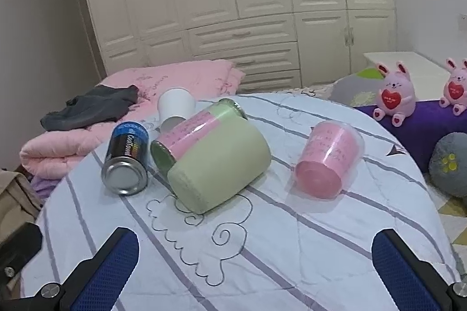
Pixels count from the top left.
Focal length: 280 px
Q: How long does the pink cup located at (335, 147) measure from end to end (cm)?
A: 8.7
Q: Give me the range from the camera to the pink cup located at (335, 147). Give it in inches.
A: 11.2
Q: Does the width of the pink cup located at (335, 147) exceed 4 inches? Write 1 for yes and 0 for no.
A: 0
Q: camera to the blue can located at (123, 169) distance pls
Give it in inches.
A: 13.1
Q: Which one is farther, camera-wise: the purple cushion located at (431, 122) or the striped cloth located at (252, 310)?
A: purple cushion
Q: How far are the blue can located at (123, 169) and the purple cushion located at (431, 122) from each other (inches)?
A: 29.4
